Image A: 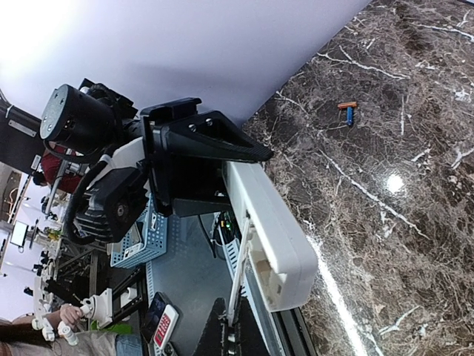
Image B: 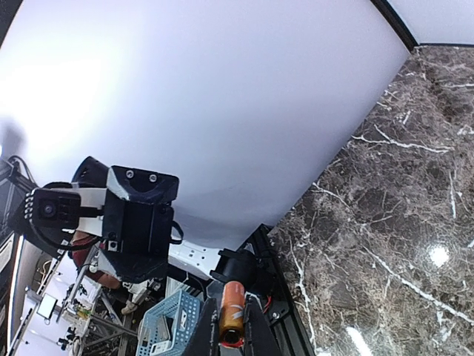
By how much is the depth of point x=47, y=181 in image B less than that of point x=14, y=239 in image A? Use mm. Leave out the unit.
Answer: 1768
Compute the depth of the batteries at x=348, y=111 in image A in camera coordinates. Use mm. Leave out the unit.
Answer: 465
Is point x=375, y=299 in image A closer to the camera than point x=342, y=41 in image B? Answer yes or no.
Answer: yes
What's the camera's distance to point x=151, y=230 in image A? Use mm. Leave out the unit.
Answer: 753
